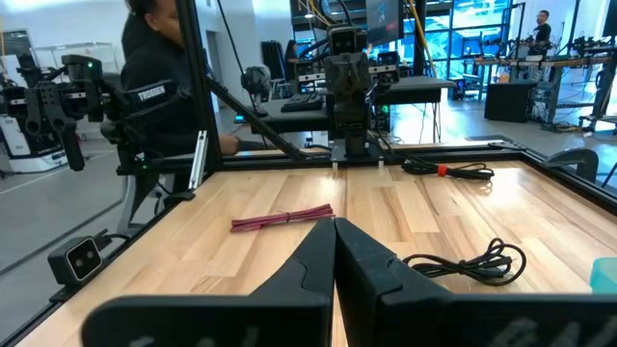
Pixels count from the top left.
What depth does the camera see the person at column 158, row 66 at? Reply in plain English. In this image, the depth of the person at column 158, row 66 is roughly 0.868 m.
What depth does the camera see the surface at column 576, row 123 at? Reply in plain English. In this image, the depth of the surface at column 576, row 123 is roughly 3.741 m.
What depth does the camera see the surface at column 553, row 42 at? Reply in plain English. In this image, the depth of the surface at column 553, row 42 is roughly 4.416 m.
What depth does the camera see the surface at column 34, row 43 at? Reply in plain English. In this image, the depth of the surface at column 34, row 43 is roughly 3.818 m.
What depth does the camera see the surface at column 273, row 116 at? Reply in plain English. In this image, the depth of the surface at column 273, row 116 is roughly 1.154 m.
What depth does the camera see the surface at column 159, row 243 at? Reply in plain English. In this image, the depth of the surface at column 159, row 243 is roughly 0.491 m.
